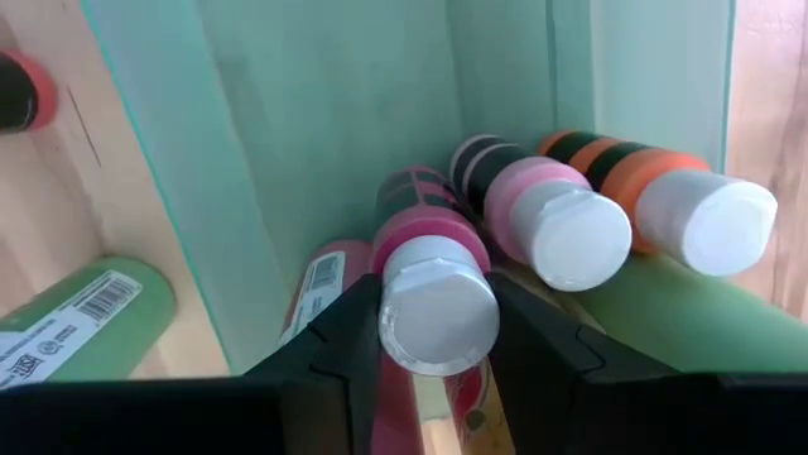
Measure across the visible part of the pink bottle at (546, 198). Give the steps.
Physical size ≈ 3.2 cm
Edge pixels: (502, 249), (573, 169)
Size in the image = √((573 - 502)² + (249 - 169)²) = 107 px
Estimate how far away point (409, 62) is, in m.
0.18
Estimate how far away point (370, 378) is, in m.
0.08
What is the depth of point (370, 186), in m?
0.20
